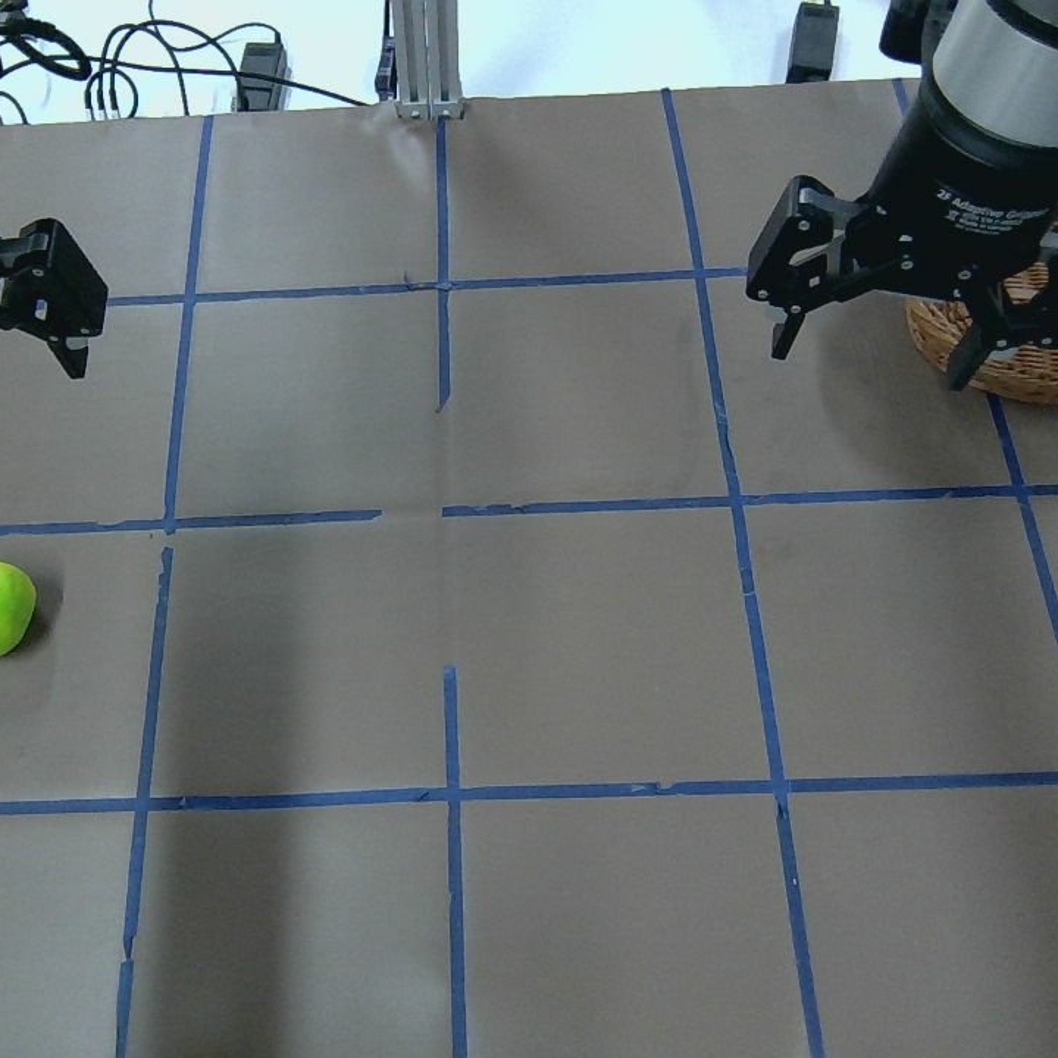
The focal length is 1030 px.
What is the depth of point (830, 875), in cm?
74.7
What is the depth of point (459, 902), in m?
0.751
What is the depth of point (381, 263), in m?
0.996
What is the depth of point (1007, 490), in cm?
86.6
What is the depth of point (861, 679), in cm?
80.4
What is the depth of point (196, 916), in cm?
76.1
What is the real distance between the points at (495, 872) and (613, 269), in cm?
56.2
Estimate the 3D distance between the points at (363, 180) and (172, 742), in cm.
58.6
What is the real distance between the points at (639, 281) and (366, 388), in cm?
28.0
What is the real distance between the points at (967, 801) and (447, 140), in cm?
76.3
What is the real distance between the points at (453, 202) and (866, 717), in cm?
61.4
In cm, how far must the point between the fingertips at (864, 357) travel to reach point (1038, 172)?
16.2
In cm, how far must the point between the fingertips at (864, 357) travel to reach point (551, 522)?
35.6
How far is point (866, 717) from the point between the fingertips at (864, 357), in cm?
35.7
